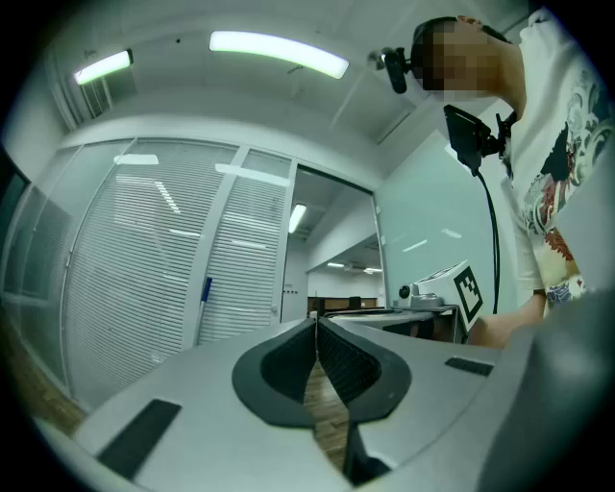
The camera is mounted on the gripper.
The spot at pixel (183, 318) lies at roughly 59.8 centimeters from the camera.
Relative to the camera, the spot at pixel (332, 111) sits at a depth of 178.0 centimeters.
The spot at pixel (332, 225) has a depth from the camera of 349.2 centimeters.
In camera coordinates, the spot at pixel (226, 210) has a depth of 88.7 centimeters.
distance from the spot at pixel (183, 318) to the spot at pixel (332, 111) is roughly 294.5 centimeters
Measured from the camera, the spot at pixel (223, 145) is 103.2 centimeters away.
In this image, the depth of the spot at pixel (235, 134) is roughly 110.0 centimeters.
